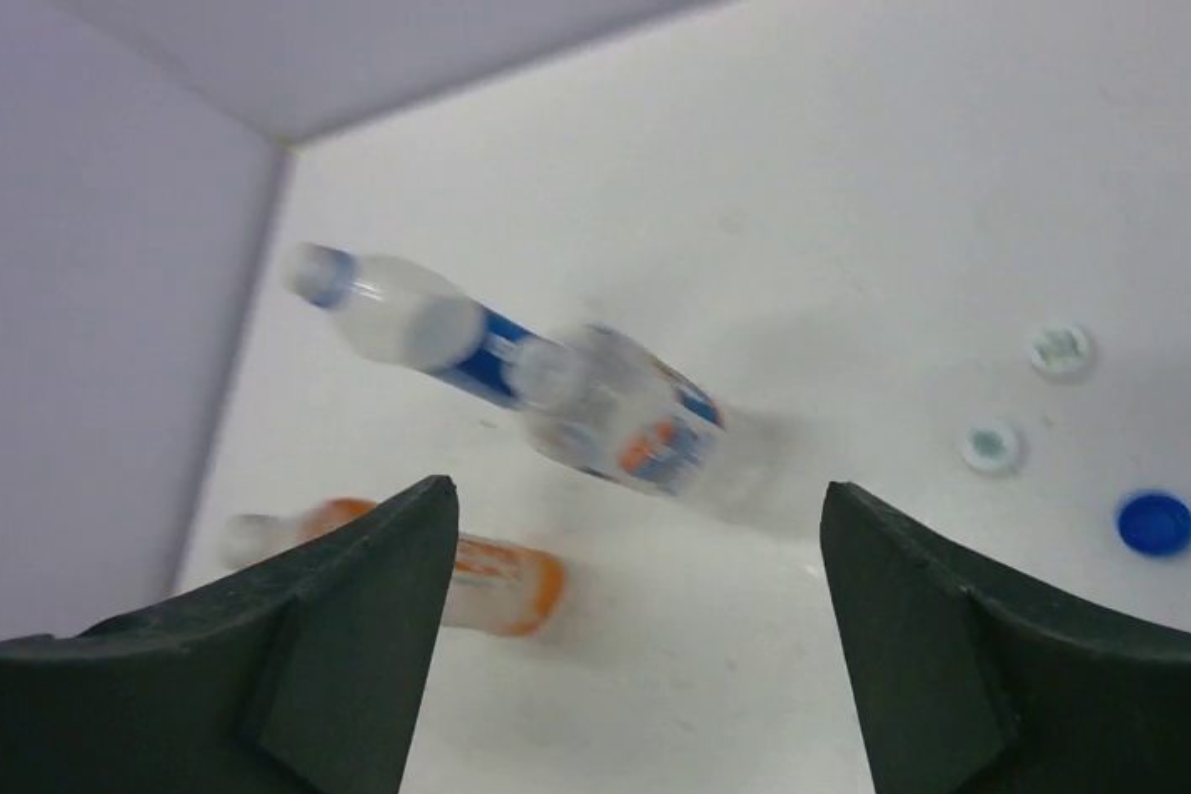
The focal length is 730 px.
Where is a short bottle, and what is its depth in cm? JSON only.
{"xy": [507, 577], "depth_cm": 44.5}
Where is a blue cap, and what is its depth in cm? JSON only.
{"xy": [1156, 519], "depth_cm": 33.4}
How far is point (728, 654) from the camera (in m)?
0.426
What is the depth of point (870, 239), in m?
0.457
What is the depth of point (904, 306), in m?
0.433
